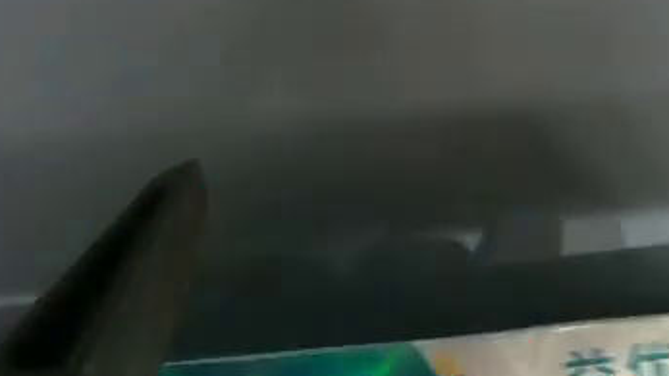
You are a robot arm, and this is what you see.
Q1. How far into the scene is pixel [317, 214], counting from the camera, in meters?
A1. around 0.182 meters

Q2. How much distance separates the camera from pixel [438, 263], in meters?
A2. around 0.179 meters

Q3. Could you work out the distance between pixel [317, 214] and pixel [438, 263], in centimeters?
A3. around 3.7 centimeters

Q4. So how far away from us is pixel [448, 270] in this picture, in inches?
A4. around 7.0 inches

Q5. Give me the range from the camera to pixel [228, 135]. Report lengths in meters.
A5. around 0.187 meters

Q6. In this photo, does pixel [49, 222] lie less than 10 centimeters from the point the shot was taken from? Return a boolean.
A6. false

